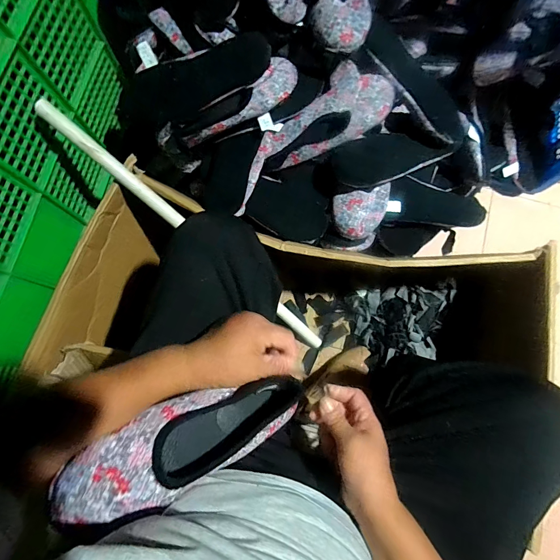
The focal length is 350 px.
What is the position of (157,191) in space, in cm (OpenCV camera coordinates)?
(-20.8, -14.9, 58.7)

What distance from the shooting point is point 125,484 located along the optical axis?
30.0 centimetres

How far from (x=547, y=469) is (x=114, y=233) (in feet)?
2.33

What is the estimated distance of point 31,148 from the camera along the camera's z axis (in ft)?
1.78

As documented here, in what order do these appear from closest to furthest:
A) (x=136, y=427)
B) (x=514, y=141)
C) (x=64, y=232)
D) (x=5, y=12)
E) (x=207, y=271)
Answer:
(x=136, y=427)
(x=207, y=271)
(x=5, y=12)
(x=64, y=232)
(x=514, y=141)

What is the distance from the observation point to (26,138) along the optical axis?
531 millimetres

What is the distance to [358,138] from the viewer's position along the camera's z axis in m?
0.61

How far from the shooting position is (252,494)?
338mm

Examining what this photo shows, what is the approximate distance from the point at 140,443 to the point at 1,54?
20.89 inches

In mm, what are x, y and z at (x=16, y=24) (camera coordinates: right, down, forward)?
(-358, -347, 471)

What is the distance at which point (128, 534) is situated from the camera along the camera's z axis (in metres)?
0.26

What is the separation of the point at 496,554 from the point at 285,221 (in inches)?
23.27

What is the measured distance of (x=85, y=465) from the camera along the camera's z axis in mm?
305

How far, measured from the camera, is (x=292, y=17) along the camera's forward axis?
0.52m

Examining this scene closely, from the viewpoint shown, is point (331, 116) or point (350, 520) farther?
point (331, 116)

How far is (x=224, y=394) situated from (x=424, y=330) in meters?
0.51

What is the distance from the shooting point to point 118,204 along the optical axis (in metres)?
0.60

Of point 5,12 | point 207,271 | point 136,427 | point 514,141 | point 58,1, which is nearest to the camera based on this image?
point 136,427

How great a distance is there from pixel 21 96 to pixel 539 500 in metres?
0.86

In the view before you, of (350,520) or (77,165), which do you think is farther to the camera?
(77,165)

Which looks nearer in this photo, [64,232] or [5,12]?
[5,12]

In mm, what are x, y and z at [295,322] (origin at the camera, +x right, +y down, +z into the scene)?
(33, 94, 760)

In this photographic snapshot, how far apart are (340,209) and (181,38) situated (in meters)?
0.40
